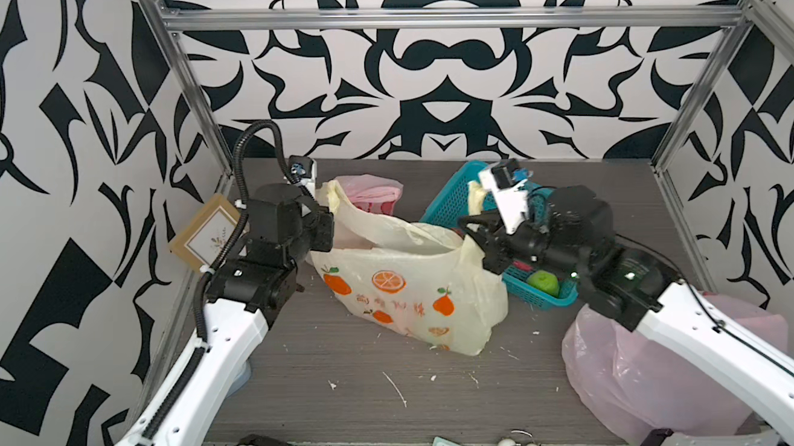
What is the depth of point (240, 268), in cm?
54.1
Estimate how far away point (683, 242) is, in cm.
110.2
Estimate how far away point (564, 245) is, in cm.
53.3
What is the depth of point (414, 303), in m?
0.798
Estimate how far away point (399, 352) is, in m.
0.906
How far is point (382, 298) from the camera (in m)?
0.792
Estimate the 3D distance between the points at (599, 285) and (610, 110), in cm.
76.5
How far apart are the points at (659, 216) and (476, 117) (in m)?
0.516
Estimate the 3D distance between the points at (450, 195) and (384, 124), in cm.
27.7
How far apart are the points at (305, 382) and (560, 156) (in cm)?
86.5
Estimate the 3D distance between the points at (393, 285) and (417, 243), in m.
0.083
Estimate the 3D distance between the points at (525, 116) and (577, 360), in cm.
63.5
